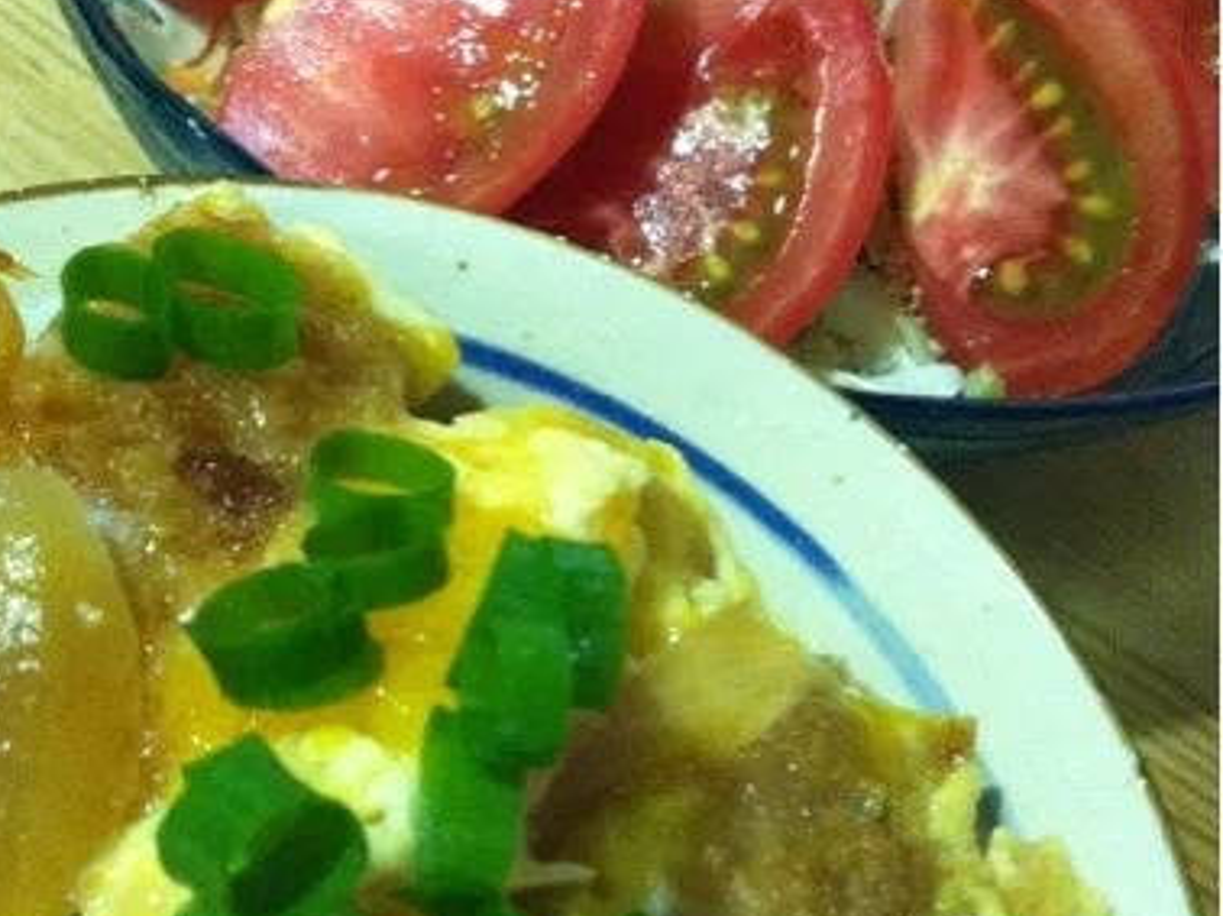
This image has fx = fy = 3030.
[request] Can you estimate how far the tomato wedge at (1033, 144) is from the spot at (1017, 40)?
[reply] approx. 16 mm
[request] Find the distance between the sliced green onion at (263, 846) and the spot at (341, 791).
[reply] approx. 13 mm
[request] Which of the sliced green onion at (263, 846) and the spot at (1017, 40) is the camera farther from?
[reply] the spot at (1017, 40)
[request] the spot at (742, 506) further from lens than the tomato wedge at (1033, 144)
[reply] nope
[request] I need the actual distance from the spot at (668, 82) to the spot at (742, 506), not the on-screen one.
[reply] approx. 84 mm
